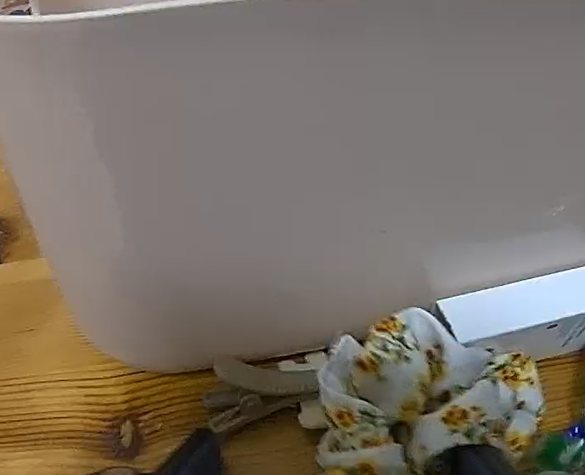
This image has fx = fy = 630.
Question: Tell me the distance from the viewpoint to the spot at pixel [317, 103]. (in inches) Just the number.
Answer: 4.3

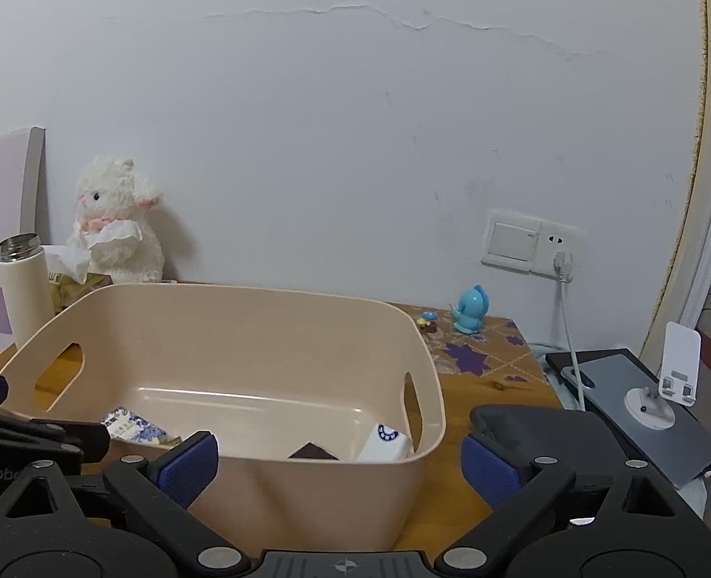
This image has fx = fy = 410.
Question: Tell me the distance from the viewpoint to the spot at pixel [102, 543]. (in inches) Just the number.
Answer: 1.9

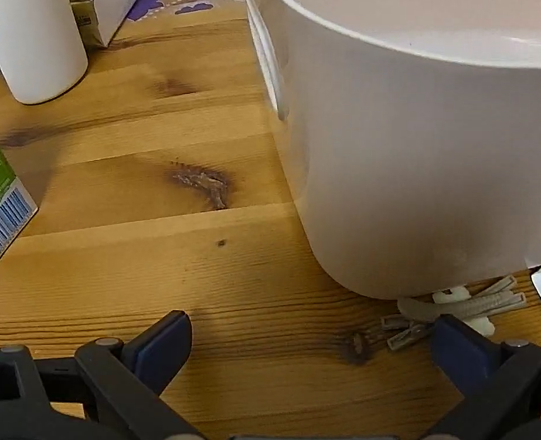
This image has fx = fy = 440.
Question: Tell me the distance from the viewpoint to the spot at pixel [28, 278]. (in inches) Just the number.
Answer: 7.6

